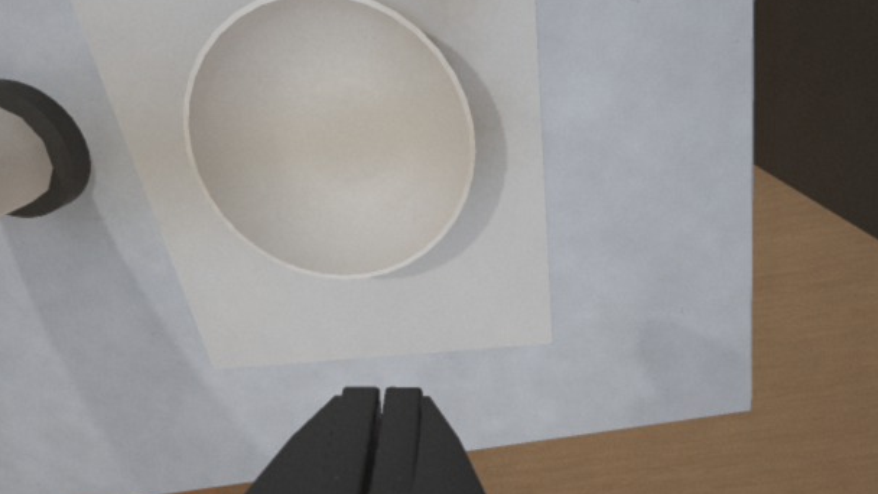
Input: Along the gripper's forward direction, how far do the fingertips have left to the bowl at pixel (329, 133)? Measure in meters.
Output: 0.276 m
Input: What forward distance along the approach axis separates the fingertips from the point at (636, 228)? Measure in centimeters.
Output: 27.2 cm
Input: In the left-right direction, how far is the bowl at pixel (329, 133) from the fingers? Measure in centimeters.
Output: 6.4 cm to the left
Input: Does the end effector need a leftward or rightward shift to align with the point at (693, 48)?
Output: right
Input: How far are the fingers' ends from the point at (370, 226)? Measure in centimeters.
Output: 27.2 cm
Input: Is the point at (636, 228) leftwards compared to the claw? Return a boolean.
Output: false
